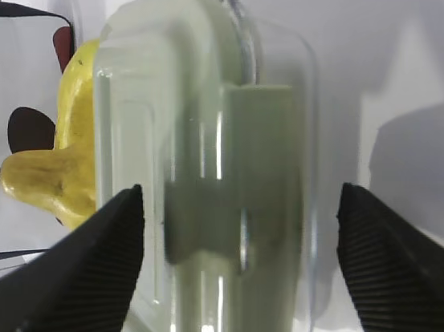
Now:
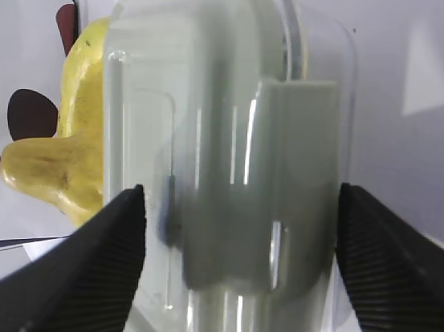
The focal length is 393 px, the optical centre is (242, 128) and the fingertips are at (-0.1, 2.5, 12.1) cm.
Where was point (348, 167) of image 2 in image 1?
[317, 165]
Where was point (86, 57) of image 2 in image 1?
[79, 75]
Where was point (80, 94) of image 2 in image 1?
[75, 109]
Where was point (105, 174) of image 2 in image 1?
[97, 181]
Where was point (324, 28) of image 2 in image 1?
[284, 39]
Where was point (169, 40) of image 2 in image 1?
[146, 57]
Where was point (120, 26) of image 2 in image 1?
[106, 46]
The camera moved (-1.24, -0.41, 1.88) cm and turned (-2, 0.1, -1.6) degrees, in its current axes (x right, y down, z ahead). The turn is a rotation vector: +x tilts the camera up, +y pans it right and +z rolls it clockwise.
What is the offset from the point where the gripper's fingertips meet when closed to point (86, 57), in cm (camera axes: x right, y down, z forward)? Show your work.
Match in image 1: (79, 75)
Lens distortion: small
With the camera's turn undone = (79, 75) rotated by (2, -0.1, 1.6) degrees = (79, 56)
Parallax in x = 79 - 86 = -7 px, too small to triangulate
Depth ≈ 25.6 cm
Right of the camera = (x - centre x) * depth / focal length = (86 - 242) * 25.6 / 393 = -10.2 cm
Down from the camera = (y - centre y) * depth / focal length = (57 - 128) * 25.6 / 393 = -4.6 cm
Offset = (right, down, depth) - fingertips = (-10.2, -4.6, 25.6) - (-0.1, 2.5, 12.1) = (-10.1, -7.1, 13.5) cm
Between the fingers? no
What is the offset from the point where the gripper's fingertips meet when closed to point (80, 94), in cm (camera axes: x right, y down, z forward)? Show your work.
Match in image 1: (75, 109)
Lens distortion: small
With the camera's turn undone = (75, 109) rotated by (2, -0.1, 1.6) degrees = (75, 91)
Parallax in x = 75 - 80 = -5 px, too small to triangulate
Depth ≈ 27.4 cm
Right of the camera = (x - centre x) * depth / focal length = (80 - 242) * 27.4 / 393 = -11.3 cm
Down from the camera = (y - centre y) * depth / focal length = (94 - 128) * 27.4 / 393 = -2.4 cm
Offset = (right, down, depth) - fingertips = (-11.3, -2.4, 27.4) - (-0.1, 2.5, 12.1) = (-11.2, -4.9, 15.3) cm
Between the fingers? no
